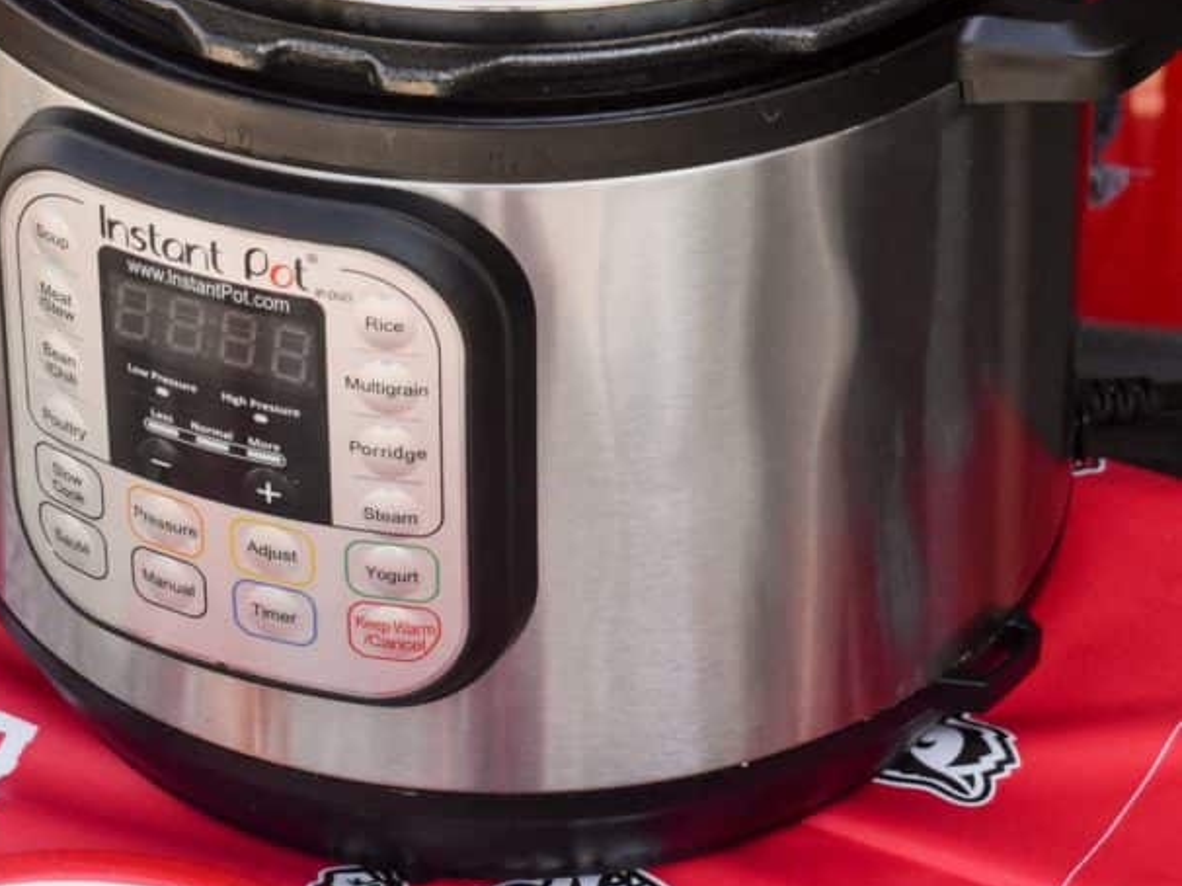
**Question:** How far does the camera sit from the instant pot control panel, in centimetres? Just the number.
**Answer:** 83.1

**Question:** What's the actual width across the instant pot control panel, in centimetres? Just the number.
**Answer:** 14.5

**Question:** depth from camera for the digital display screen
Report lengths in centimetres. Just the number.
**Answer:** 82.8

